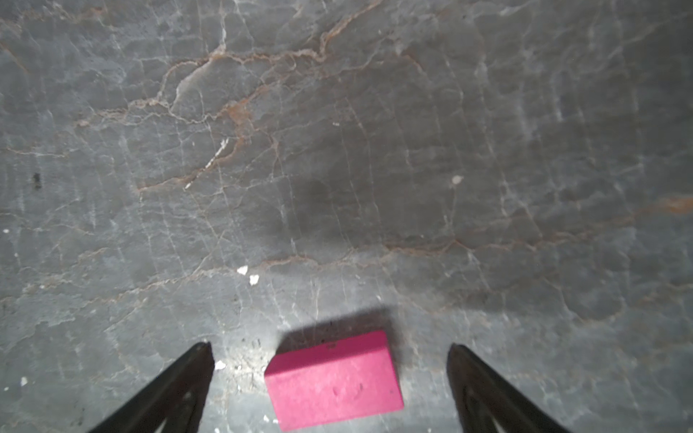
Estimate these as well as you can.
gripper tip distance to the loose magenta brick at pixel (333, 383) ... 24 millimetres
